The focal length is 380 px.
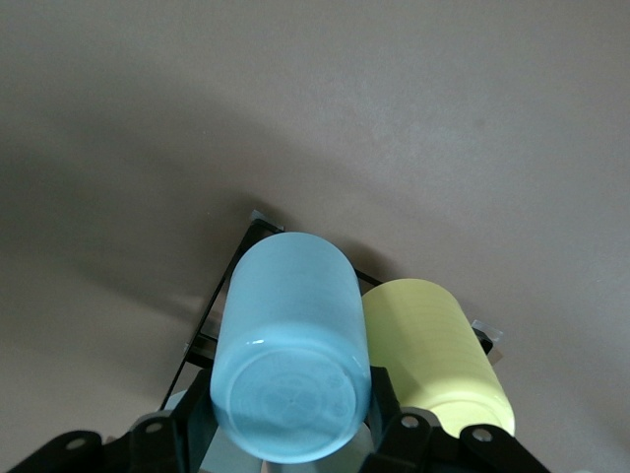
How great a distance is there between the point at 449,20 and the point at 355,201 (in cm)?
14.0

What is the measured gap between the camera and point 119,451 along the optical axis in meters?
0.105

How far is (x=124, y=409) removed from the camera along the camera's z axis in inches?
13.16

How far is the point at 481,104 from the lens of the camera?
0.914 ft

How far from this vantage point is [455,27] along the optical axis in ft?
0.860

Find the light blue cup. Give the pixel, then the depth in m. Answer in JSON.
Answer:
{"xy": [291, 355], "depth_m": 0.129}

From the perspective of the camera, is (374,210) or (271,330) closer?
(271,330)

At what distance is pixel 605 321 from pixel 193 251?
0.364m

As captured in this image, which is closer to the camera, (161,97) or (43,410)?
(161,97)

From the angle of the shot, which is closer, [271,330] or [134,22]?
[271,330]

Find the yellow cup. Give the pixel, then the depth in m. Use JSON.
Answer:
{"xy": [433, 359], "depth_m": 0.180}

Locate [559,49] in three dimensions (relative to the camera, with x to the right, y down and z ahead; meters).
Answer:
(0.173, -0.137, 0.271)

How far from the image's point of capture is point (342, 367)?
131mm

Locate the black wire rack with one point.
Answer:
[213,315]

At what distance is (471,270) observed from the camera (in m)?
0.317

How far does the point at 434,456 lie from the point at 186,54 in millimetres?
269

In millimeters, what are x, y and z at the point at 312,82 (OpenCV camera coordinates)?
(-4, -111, 267)

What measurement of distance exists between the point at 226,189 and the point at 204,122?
0.163ft

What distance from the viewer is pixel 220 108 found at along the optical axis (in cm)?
26.8

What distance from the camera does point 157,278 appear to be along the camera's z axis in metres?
0.301
